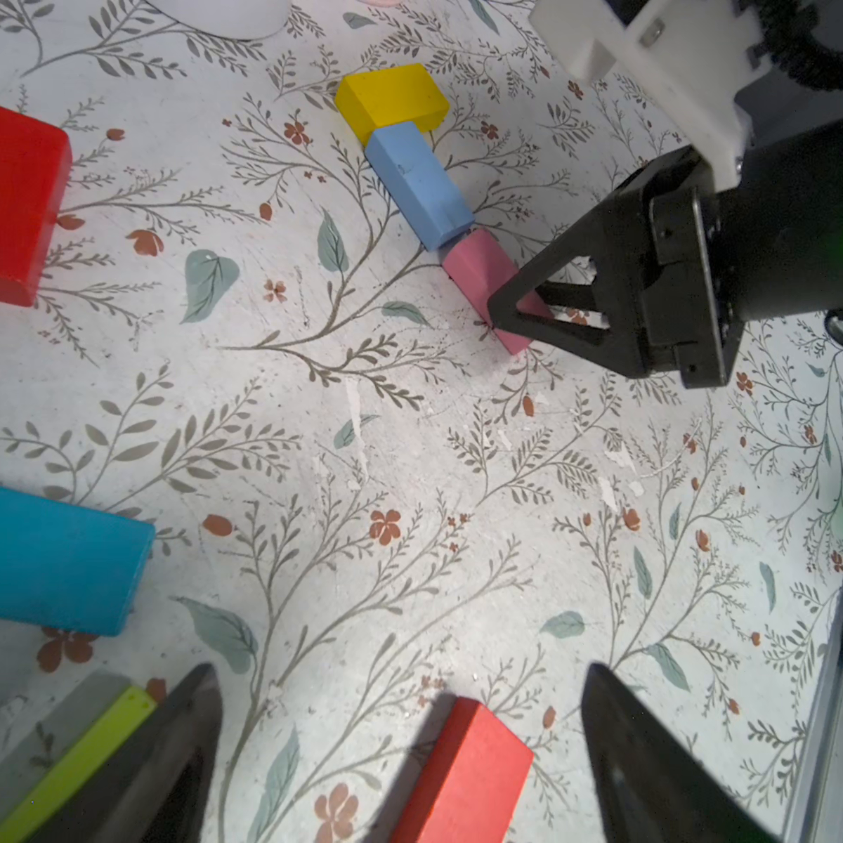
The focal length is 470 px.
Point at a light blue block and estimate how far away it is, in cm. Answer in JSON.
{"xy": [407, 165], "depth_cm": 23.9}
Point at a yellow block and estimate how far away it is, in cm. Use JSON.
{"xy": [383, 97], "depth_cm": 24.7}
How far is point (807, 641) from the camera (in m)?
0.29
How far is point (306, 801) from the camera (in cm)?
14.7
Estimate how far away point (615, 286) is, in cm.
18.1
